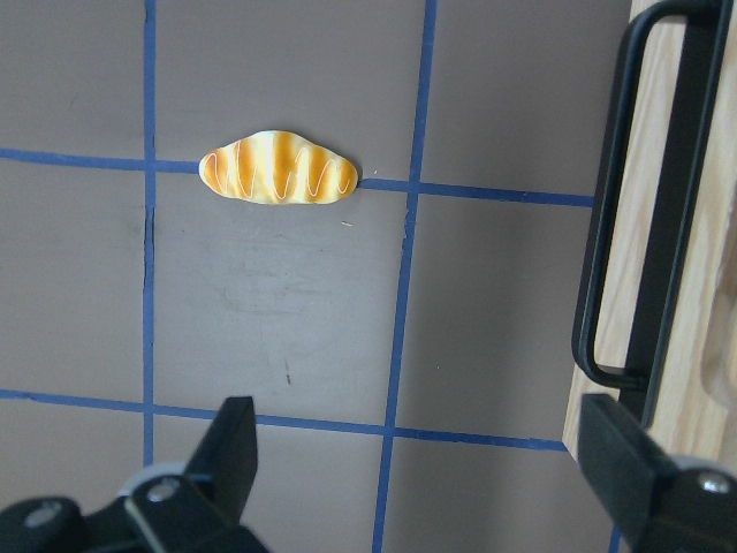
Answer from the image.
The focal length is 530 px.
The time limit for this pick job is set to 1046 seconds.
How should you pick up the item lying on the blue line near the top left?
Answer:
Close the fingers gently across its narrow middle so it isn't squashed.
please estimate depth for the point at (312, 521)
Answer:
52.3 cm
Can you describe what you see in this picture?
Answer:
A toy bread roll lies on a grey surface marked with blue lines, with a black handle on a pale wooden object at the right and two dark gripper fingers at the bottom.
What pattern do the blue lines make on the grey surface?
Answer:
A grid of rectangles
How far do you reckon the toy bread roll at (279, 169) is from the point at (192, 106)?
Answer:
9.4 cm
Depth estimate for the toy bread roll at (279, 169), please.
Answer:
47.0 cm
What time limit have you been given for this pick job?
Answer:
The time limit is 1046 seconds.
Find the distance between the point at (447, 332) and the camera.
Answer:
49.4 cm
